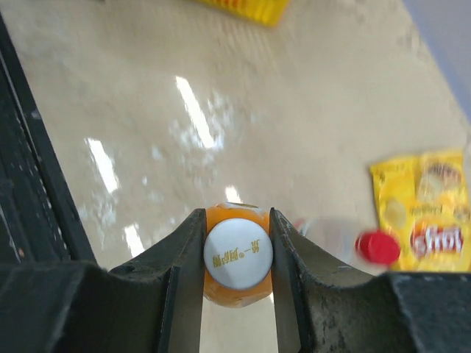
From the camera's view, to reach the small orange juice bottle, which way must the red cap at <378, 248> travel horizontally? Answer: Left.
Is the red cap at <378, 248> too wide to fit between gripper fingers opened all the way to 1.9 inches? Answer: No.
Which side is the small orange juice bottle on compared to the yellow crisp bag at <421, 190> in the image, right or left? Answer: Left.
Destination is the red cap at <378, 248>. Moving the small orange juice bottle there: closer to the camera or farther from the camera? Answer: Farther.
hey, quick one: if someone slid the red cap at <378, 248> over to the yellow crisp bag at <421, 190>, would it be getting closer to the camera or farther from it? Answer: Farther.
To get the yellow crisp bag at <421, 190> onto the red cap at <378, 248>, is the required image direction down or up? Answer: Down.
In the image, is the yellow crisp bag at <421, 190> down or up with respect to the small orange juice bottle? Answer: Up.
